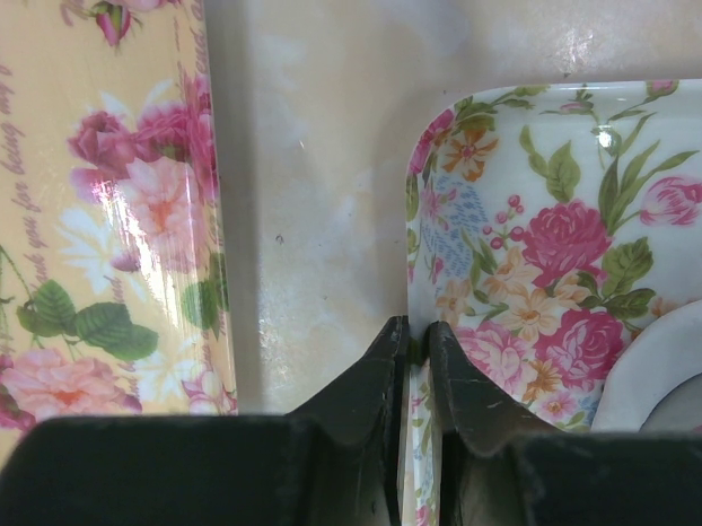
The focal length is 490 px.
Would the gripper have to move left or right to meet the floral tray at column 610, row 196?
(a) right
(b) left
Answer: a
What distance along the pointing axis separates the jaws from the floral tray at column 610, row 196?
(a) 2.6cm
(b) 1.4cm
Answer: a
